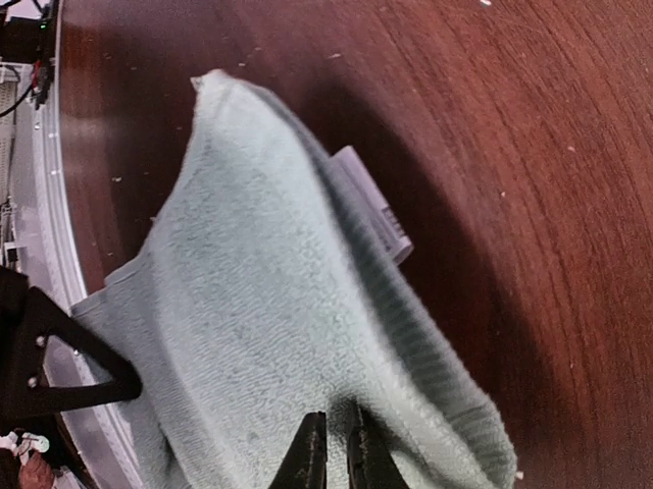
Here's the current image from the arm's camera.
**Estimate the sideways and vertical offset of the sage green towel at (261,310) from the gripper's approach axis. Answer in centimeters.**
left by 2.4cm / up by 2.5cm

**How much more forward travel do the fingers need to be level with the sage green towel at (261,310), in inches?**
around 1.0in

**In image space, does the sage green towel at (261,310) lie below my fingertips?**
no

